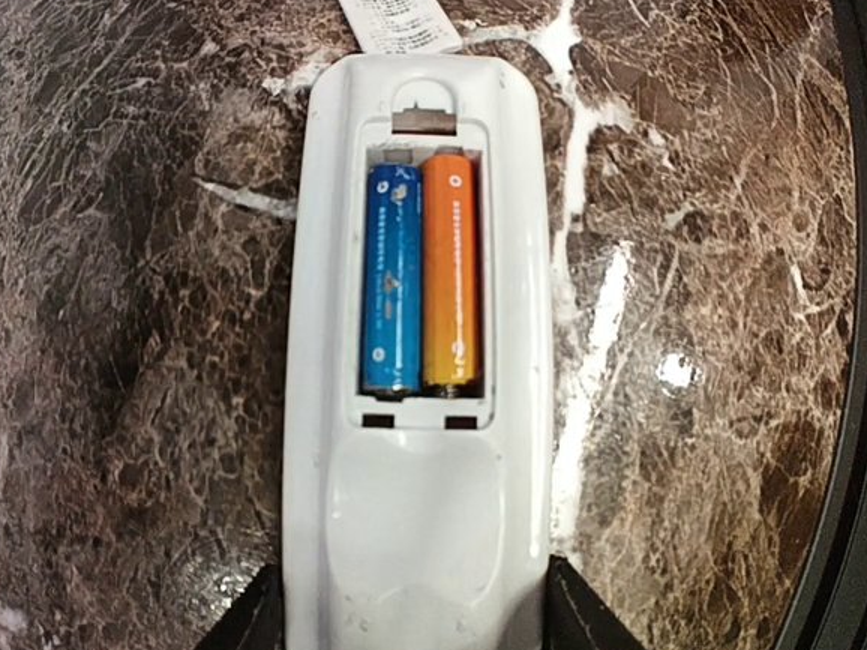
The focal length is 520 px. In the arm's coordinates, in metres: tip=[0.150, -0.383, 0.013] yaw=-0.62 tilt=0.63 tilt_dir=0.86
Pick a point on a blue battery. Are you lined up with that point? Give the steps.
Blue battery: at (393, 200)
Where the gripper would land if lowered straight down: (415, 587)
Offset right in the picture ≈ -0.003 m
Offset up in the picture ≈ 0.073 m
Picture right, in the arm's axes = (cos(yaw), sin(yaw)) = (cos(-0.62), sin(-0.62)) = (0.814, -0.581)
Picture up, in the arm's axes = (-sin(yaw), cos(yaw)) = (0.581, 0.814)
Move = offset right × picture right + offset up × picture up = -0.003 × (0.814, -0.581) + 0.073 × (0.581, 0.814) = (0.040, 0.061) m
New position = tip + move = (0.150, -0.383) + (0.040, 0.061) = (0.190, -0.322) m
Distance to move = √(0.040² + 0.061²) = 0.073 m
Lined up (within 0.02 m)? 0.073 ≥ 0.02, so no
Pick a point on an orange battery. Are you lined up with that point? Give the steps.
Orange battery: at (450, 263)
Where the gripper would land if lowered straight down: (415, 587)
Offset right in the picture ≈ 0.007 m
Offset up in the picture ≈ 0.060 m
Picture right, in the arm's axes = (cos(yaw), sin(yaw)) = (cos(-0.62), sin(-0.62)) = (0.814, -0.581)
Picture up, in the arm's axes = (-sin(yaw), cos(yaw)) = (0.581, 0.814)
Move = offset right × picture right + offset up × picture up = 0.007 × (0.814, -0.581) + 0.060 × (0.581, 0.814) = (0.041, 0.045) m
New position = tip + move = (0.150, -0.383) + (0.041, 0.045) = (0.191, -0.338) m
Distance to move = √(0.041² + 0.045²) = 0.061 m
Lined up (within 0.02 m)? 0.061 ≥ 0.02, so no
